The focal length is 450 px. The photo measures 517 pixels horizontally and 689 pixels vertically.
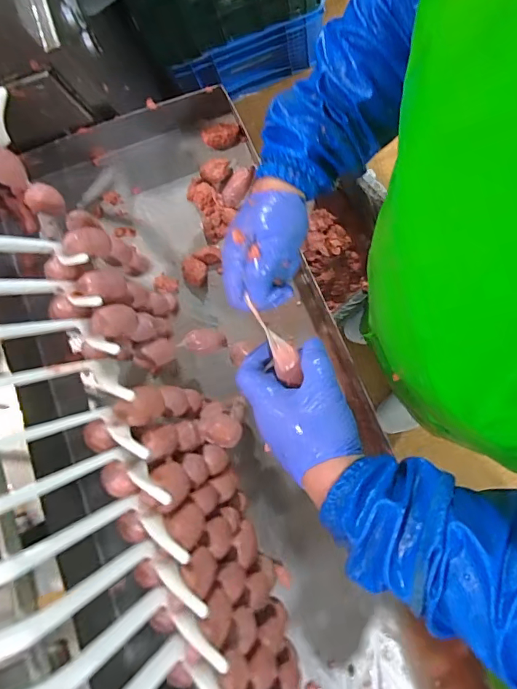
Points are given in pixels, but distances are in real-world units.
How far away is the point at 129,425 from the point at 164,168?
464 millimetres

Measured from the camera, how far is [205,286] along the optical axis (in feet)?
2.357

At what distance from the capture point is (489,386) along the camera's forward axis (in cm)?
26.8

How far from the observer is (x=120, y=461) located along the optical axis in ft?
1.366

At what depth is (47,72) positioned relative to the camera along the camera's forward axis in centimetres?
54.3

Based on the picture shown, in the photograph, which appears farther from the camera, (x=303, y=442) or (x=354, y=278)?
(x=354, y=278)

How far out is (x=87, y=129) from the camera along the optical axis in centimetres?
65.6

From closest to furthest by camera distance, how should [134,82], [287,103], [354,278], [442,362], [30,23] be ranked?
1. [442,362]
2. [287,103]
3. [30,23]
4. [354,278]
5. [134,82]

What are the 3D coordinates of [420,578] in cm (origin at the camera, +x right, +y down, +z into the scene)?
(10.9, 14.3, 31.7)

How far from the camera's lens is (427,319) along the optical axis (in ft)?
1.011

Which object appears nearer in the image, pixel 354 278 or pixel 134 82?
pixel 354 278

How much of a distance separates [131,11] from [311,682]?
1.240 m

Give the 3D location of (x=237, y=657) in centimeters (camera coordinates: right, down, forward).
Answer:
(-0.8, 24.8, 45.4)

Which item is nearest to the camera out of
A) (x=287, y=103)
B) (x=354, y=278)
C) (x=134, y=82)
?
(x=287, y=103)

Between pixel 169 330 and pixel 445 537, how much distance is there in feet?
1.181

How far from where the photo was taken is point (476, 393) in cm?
28.6

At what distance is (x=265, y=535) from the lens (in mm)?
695

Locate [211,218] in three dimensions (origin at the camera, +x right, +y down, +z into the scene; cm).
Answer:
(-6.9, -20.9, 70.2)

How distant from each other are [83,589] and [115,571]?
2.2 cm

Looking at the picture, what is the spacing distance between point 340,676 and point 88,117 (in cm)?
83.9

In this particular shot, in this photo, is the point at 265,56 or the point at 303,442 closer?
the point at 303,442

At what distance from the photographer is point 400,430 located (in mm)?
1261

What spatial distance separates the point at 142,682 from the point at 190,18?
1182 mm
